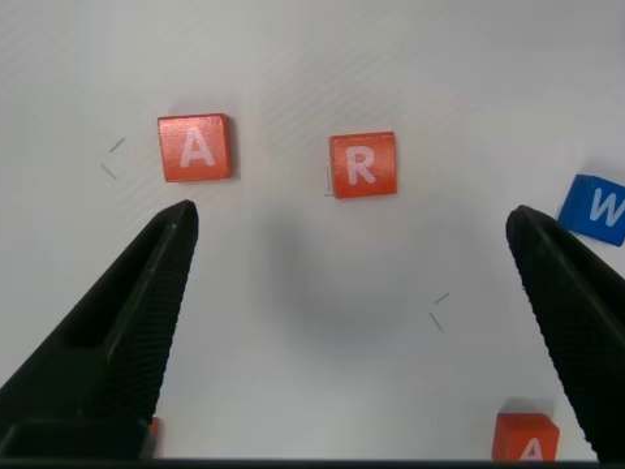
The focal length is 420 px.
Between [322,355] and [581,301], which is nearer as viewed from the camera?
[581,301]

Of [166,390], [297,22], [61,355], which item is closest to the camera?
[61,355]

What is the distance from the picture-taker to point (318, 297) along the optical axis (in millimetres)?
224

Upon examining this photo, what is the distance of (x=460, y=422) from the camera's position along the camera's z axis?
0.799 ft

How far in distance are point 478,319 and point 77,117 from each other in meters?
0.231

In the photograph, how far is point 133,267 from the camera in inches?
3.76

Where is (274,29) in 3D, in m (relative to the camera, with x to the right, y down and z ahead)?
(-0.018, -0.096, 0.197)

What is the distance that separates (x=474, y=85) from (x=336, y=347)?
0.503 feet

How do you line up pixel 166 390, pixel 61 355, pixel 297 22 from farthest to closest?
pixel 166 390 > pixel 297 22 > pixel 61 355

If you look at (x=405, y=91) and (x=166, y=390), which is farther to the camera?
(x=166, y=390)

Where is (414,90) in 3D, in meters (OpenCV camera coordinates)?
(0.050, -0.071, 0.206)

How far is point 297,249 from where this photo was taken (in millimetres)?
218

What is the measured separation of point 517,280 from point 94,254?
8.82 inches

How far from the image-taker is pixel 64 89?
0.645ft

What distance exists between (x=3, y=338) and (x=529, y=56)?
304mm

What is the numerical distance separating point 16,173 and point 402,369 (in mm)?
223

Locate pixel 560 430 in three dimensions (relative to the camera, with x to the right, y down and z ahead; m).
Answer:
(0.149, 0.118, 0.249)

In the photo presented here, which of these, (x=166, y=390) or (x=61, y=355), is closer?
(x=61, y=355)

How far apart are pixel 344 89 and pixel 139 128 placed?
10.0 centimetres

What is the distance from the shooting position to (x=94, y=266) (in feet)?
0.700

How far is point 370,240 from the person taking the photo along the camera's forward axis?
0.219 meters

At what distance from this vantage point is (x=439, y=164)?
214 millimetres

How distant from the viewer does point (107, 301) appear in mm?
87
